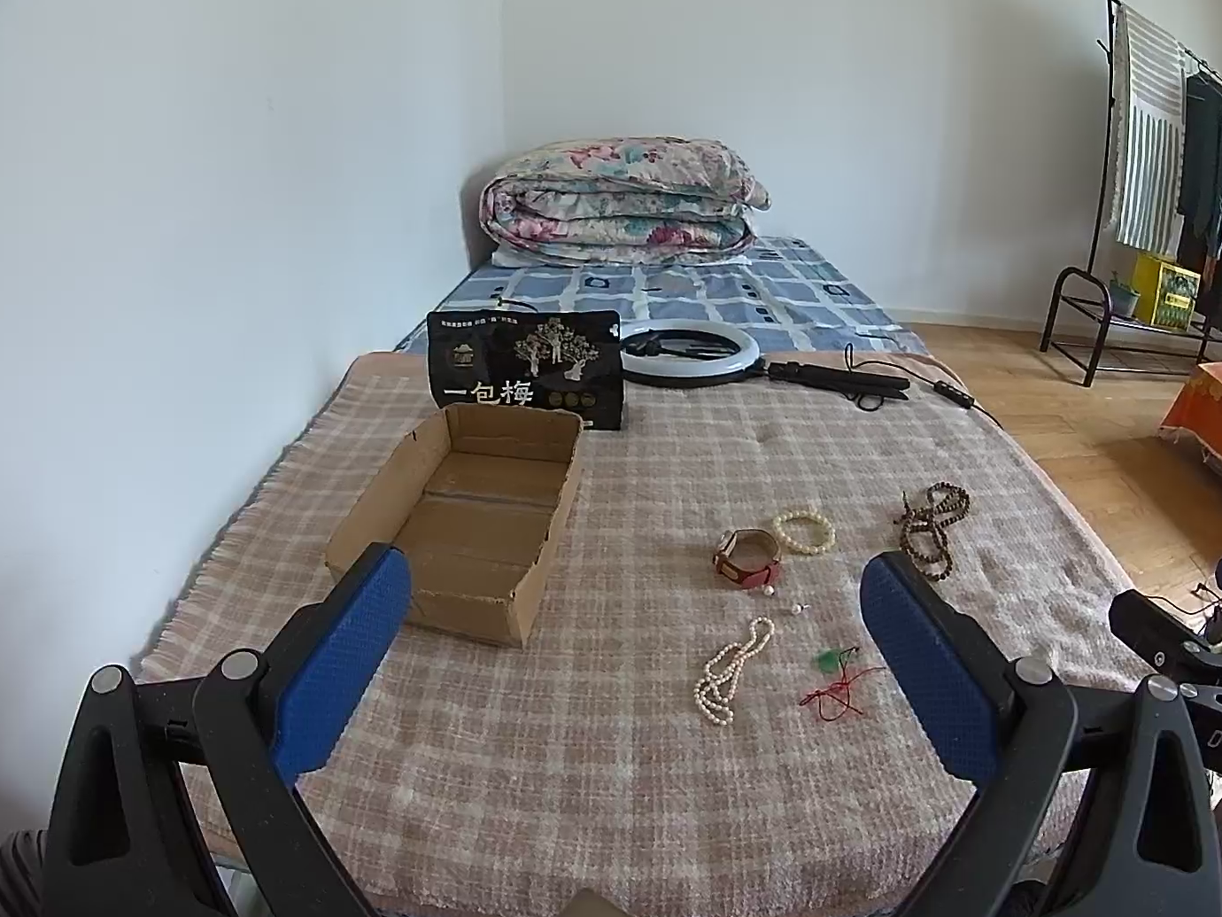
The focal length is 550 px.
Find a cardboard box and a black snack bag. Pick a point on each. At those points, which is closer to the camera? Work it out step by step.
Cardboard box: at (473, 494), depth ≈ 52.6 cm
Black snack bag: at (483, 354), depth ≈ 62.5 cm
Compare the depths: 52.6 < 62.5
Answer: cardboard box
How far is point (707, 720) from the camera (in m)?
0.320
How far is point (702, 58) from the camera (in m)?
1.528
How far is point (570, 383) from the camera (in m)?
0.631
